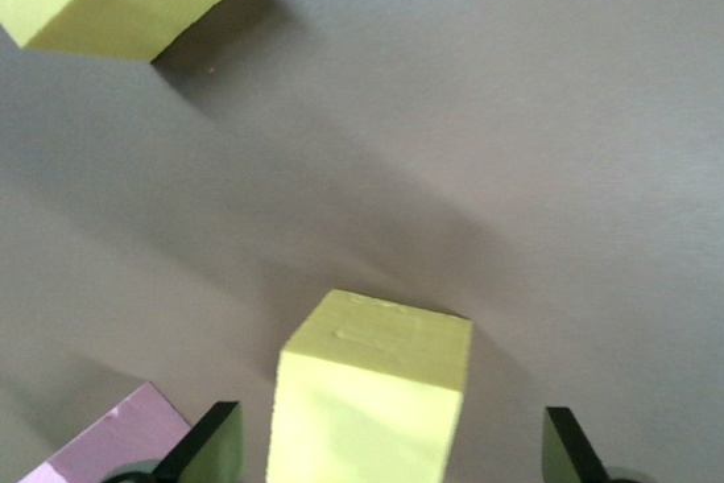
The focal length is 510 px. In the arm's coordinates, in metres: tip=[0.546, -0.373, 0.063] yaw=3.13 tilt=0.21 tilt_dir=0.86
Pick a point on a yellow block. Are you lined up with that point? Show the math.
Yellow block: pixel (371, 368)
Going straight down, the gripper lands at: (399, 415)
Gap right in the image: about -0.009 m
Gap up in the image: about 0.016 m
Image right, in the arm's axes = (cos(yaw), sin(yaw)) = (cos(3.13), sin(3.13)) = (-1.000, 0.012)
Image up, in the arm's axes = (-sin(yaw), cos(yaw)) = (-0.012, -1.000)
Move = gap right * image right + gap up * image up = -0.009 * (-1.000, 0.012) + 0.016 * (-0.012, -1.000) = (0.009, -0.016) m
New position = tip + move = (0.546, -0.373) + (0.009, -0.016) = (0.555, -0.389) m
Distance to move = sqrt(0.009^2 + (-0.016)^2) = 0.018 m
Lined up (within 0.02 m)? 0.018 < 0.02, so yes
